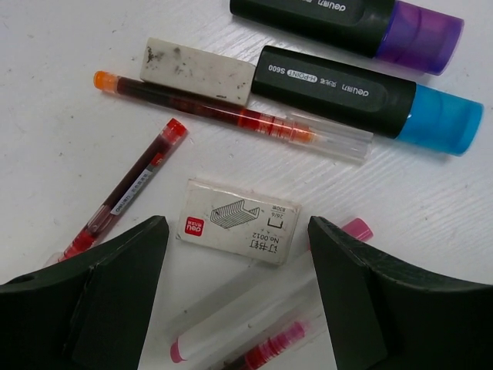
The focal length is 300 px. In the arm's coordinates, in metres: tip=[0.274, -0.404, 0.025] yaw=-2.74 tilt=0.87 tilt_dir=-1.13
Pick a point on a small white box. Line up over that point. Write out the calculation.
Small white box: at (239, 221)
Where the gripper would land: (237, 220)
Gap right in the image ≈ 0.001 m
Gap up in the image ≈ 0.000 m
Image right, in the arm's axes = (cos(yaw), sin(yaw)) = (cos(-2.74), sin(-2.74)) = (-0.920, -0.391)
Image up, in the arm's axes = (-sin(yaw), cos(yaw)) = (0.391, -0.920)
Move = gap right × image right + gap up × image up = 0.001 × (-0.920, -0.391) + 0.000 × (0.391, -0.920) = (-0.001, 0.000) m
Target = tip + move = (0.274, -0.404) + (-0.001, 0.000) = (0.273, -0.404) m
Length of the move = √((-0.001)² + 0.000²) = 0.001 m
Lined up before moving (within 0.02 m)? 0.001 < 0.02, so yes
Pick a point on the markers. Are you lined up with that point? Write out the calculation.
Markers: at (339, 81)
Where the gripper would land: (237, 220)
Gap right in the image ≈ 0.049 m
Gap up in the image ≈ 0.066 m
Image right, in the arm's axes = (cos(yaw), sin(yaw)) = (cos(-2.74), sin(-2.74)) = (-0.920, -0.391)
Image up, in the arm's axes = (-sin(yaw), cos(yaw)) = (0.391, -0.920)
Move = gap right × image right + gap up × image up = 0.049 × (-0.920, -0.391) + 0.066 × (0.391, -0.920) = (-0.019, -0.080) m
Target = tip + move = (0.274, -0.404) + (-0.019, -0.080) = (0.255, -0.484) m
Length of the move = √((-0.019)² + (-0.080)²) = 0.082 m
Lined up (within 0.02 m)? 0.082 ≥ 0.02, so no
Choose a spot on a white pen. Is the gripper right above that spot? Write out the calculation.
White pen: at (246, 308)
Where the gripper would land: (237, 220)
Gap right in the image ≈ 0.004 m
Gap up in the image ≈ -0.046 m
Image right, in the arm's axes = (cos(yaw), sin(yaw)) = (cos(-2.74), sin(-2.74)) = (-0.920, -0.391)
Image up, in the arm's axes = (-sin(yaw), cos(yaw)) = (0.391, -0.920)
Move = gap right × image right + gap up × image up = 0.004 × (-0.920, -0.391) + (-0.046) × (0.391, -0.920) = (-0.022, 0.041) m
Target = tip + move = (0.274, -0.404) + (-0.022, 0.041) = (0.252, -0.363) m
Length of the move = √((-0.022)² + 0.041²) = 0.047 m
Lined up (within 0.02 m)? 0.047 ≥ 0.02, so no
